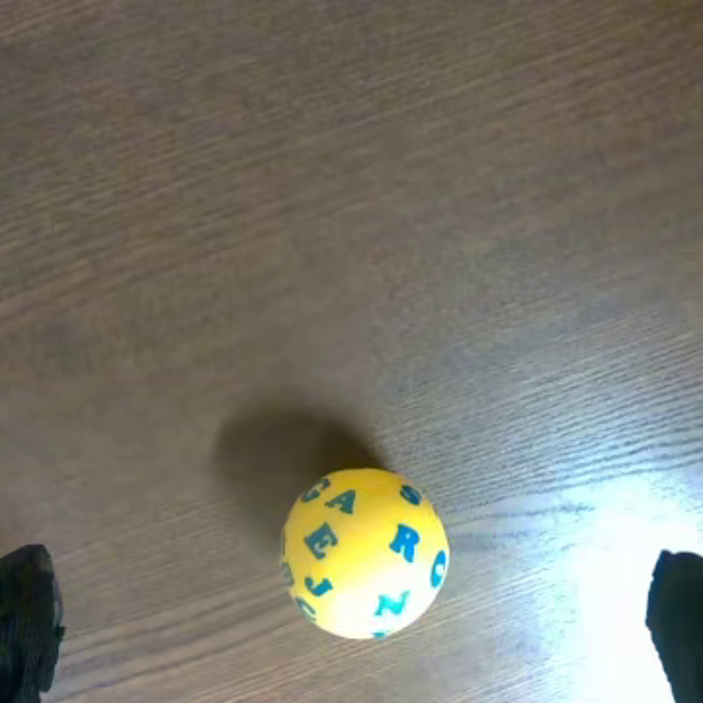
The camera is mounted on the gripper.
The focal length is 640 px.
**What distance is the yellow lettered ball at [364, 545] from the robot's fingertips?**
13.8 cm

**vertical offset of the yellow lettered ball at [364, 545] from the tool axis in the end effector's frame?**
8.8 cm down

